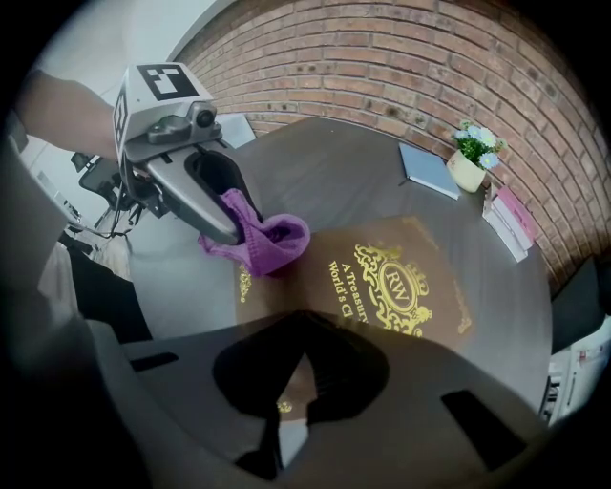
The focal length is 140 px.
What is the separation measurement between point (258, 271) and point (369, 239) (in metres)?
0.112

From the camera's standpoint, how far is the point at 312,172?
11.03 inches

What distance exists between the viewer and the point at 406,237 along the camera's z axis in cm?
14.0

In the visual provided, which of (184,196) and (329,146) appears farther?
(329,146)

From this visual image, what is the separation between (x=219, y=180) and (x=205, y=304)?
149 mm

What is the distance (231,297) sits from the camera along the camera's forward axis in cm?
15.8

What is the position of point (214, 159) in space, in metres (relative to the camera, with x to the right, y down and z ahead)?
(-0.090, -0.083, 0.121)

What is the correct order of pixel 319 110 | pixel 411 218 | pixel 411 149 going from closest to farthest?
pixel 411 218, pixel 411 149, pixel 319 110

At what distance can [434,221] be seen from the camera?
0.684 ft

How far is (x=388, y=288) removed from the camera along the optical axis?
4.47 inches

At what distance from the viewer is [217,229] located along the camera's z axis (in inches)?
3.95

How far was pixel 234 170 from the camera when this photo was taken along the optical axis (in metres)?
0.131

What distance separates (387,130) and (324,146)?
30.1 centimetres

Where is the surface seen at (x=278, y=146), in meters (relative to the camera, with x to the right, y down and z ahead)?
(-0.070, -0.266, 0.356)

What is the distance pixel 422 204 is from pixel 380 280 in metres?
0.223

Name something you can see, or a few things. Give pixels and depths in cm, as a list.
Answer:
- purple cloth (263, 240): 9.6 cm

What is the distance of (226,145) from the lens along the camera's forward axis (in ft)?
0.444

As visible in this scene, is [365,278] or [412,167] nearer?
[365,278]
